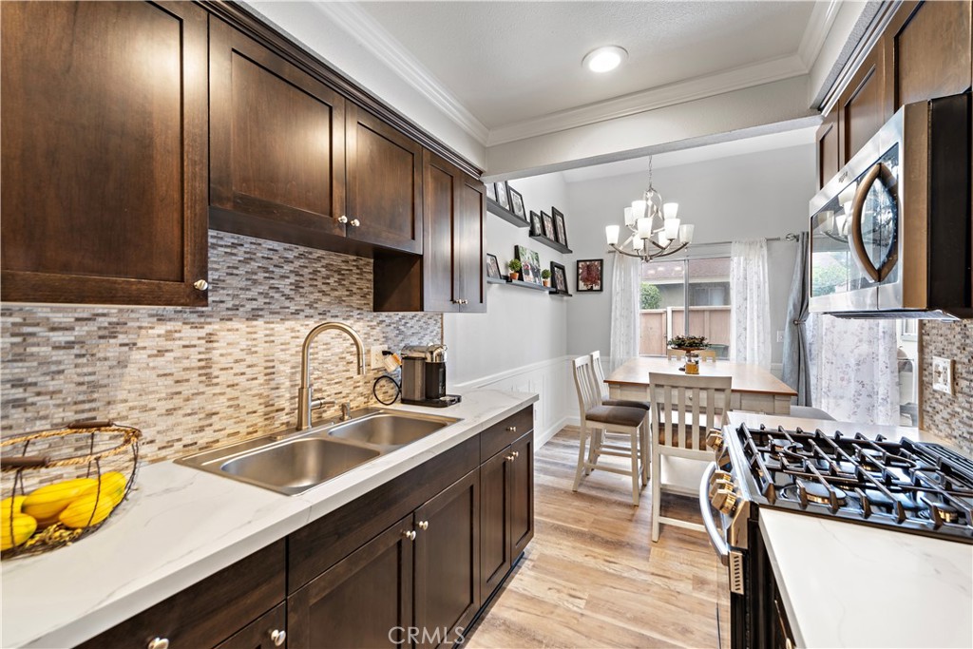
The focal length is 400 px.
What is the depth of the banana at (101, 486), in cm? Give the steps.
Edge pixels: (80, 498), (126, 477)
Real span ≈ 10.5 cm
Span in pixels = √((126 - 80)² + (498 - 477)²) = 51 px
Distance = focal length × real span / span in pixels = 400 × 10.5 / 51 = 82.4 cm
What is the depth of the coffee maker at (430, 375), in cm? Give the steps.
Edge pixels: (431, 344), (431, 406)
Real span ≈ 31.4 cm
Span in pixels = 406 - 344 = 62 px
Distance = focal length × real span / span in pixels = 400 × 31.4 / 62 = 202.6 cm
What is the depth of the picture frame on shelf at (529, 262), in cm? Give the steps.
Edge pixels: (523, 246), (529, 282)
Real span ≈ 35.3 cm
Span in pixels = √((529 - 523)² + (282 - 246)²) = 36 px
Distance = focal length × real span / span in pixels = 400 × 35.3 / 36 = 392.2 cm
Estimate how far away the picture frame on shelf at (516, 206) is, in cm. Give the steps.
Edge pixels: (510, 186), (526, 223)
Real span ≈ 35.1 cm
Span in pixels = √((526 - 510)² + (223 - 186)²) = 40 px
Distance = focal length × real span / span in pixels = 400 × 35.1 / 40 = 351.0 cm
